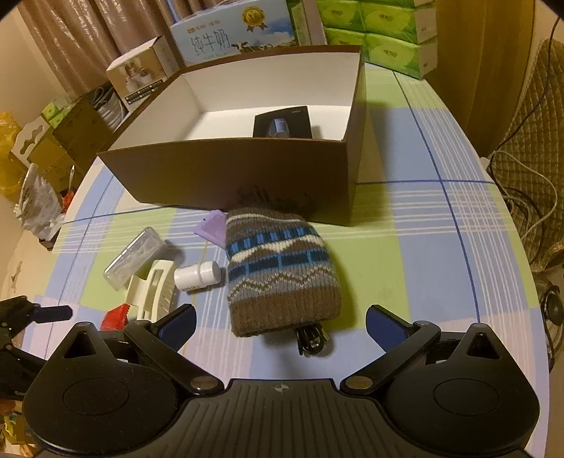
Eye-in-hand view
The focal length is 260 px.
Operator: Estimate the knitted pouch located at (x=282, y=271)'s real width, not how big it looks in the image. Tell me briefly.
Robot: Around 3.4 inches, I'd say.
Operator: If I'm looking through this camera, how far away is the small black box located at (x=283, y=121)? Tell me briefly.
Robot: 13.1 inches or so.
